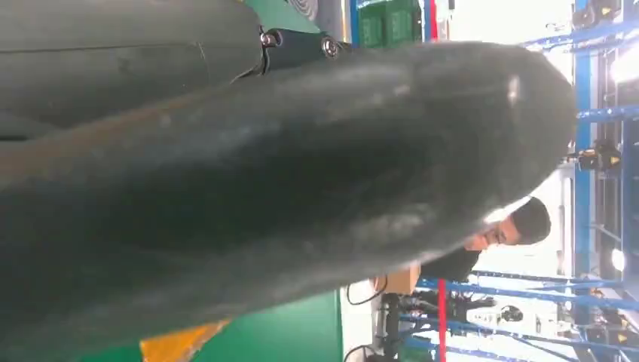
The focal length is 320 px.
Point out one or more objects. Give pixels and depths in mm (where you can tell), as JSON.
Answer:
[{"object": "sheet", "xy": [181, 344], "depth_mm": 299}, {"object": "person", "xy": [490, 240]}]

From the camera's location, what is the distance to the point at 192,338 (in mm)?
309
